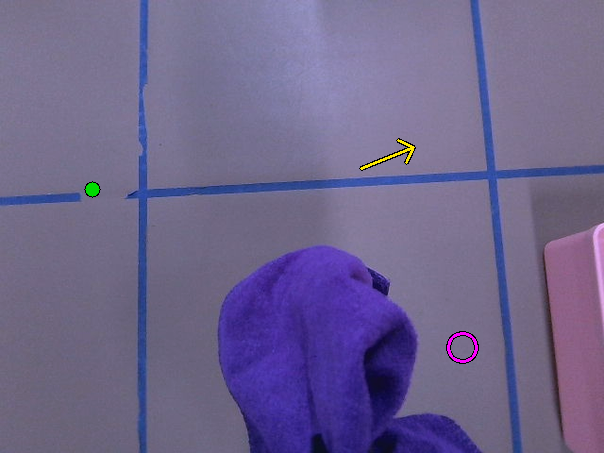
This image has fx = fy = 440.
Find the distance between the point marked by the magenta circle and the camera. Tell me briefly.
Roughly 18.9 inches.

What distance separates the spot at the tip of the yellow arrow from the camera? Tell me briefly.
The depth is 20.0 inches.

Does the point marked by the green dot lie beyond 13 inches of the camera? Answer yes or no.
Yes

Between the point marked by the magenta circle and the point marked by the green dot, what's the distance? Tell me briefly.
It comes to 17.9 inches.

